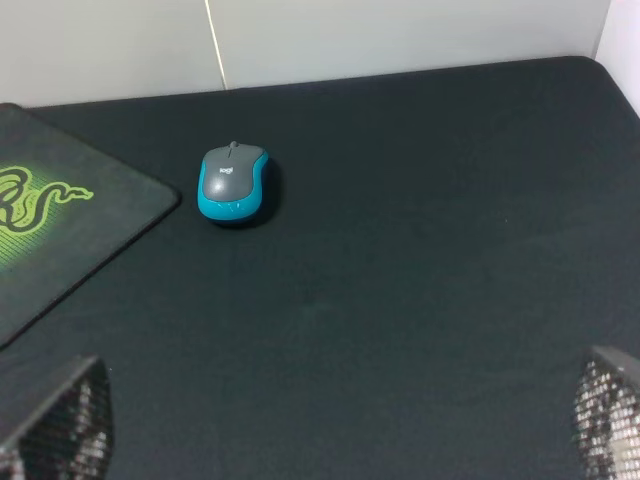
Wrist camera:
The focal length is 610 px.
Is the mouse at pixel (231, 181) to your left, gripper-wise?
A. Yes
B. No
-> A. Yes
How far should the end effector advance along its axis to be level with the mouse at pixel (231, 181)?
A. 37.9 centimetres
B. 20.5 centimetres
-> A. 37.9 centimetres
